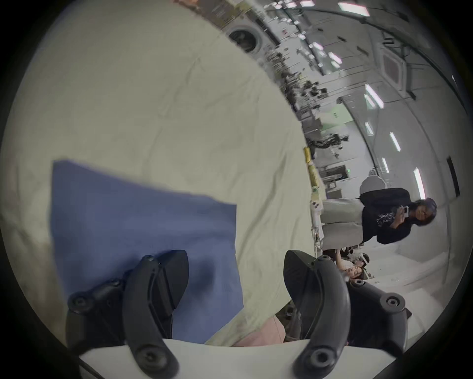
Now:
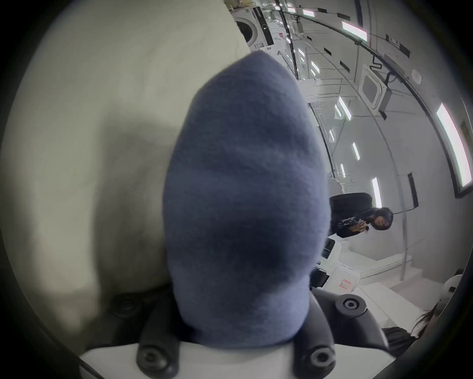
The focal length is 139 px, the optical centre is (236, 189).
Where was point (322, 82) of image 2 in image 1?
[346, 72]
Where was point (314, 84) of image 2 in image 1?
[339, 77]
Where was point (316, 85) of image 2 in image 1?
[342, 77]
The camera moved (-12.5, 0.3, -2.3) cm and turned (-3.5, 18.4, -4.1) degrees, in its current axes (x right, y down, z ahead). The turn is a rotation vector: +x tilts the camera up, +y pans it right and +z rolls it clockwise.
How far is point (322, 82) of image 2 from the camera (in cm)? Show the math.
In image 1: (346, 72)
Lens distortion: too large to triangulate
Depth by eye ~ 474.1 cm
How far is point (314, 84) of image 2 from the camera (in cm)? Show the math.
In image 1: (339, 77)
Lens distortion: too large to triangulate
Depth by eye ~ 490.5 cm
